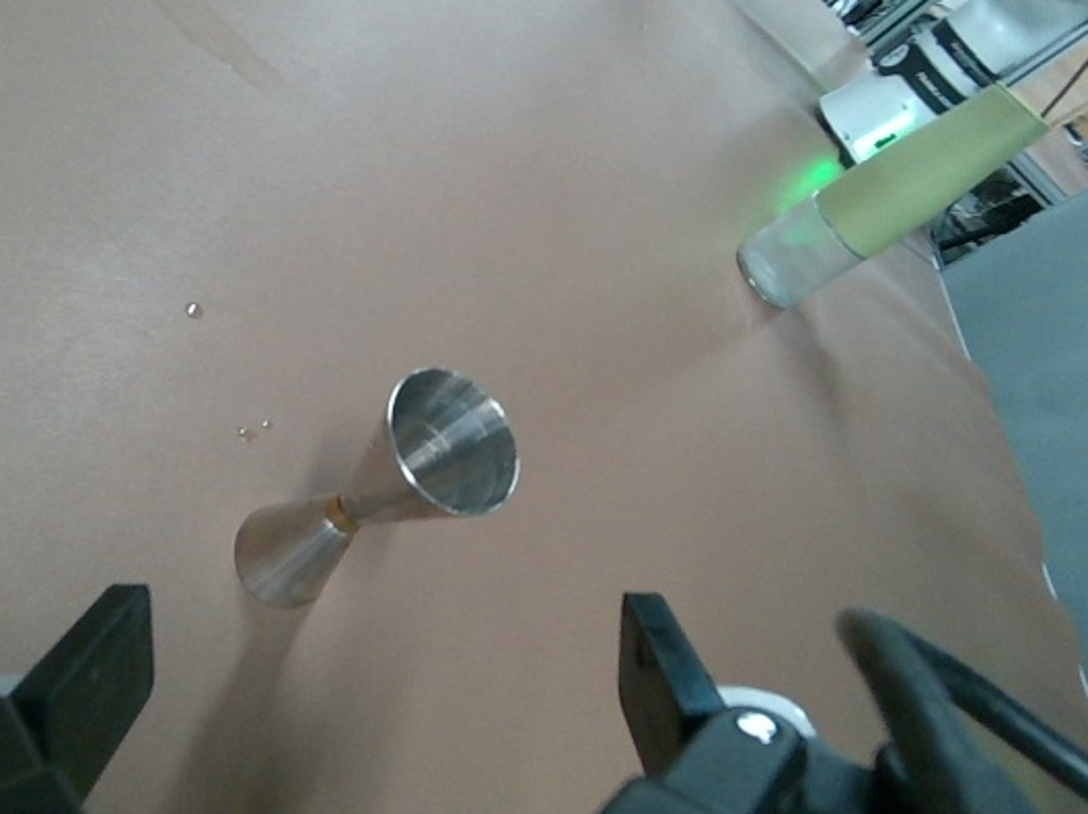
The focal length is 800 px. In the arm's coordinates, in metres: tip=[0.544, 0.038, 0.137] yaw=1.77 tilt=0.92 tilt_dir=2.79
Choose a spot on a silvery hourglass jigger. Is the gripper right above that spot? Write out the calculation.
Silvery hourglass jigger: pixel (441, 459)
Going straight down, the gripper lands at: (162, 746)
Gap right in the picture ≈ 0.047 m
Gap up in the picture ≈ 0.075 m
Picture right, in the arm's axes = (cos(yaw), sin(yaw)) = (cos(1.77), sin(1.77)) = (-0.198, 0.980)
Picture up, in the arm's axes = (-sin(yaw), cos(yaw)) = (-0.980, -0.198)
Move = gap right × picture right + gap up × picture up = 0.047 × (-0.198, 0.980) + 0.075 × (-0.980, -0.198) = (-0.083, 0.031) m
Goal = tip + move = (0.544, 0.038) + (-0.083, 0.031) = (0.461, 0.069) m
Length of the move = √((-0.083)² + 0.031²) = 0.089 m
Lined up (within 0.02 m)? 0.089 ≥ 0.02, so no
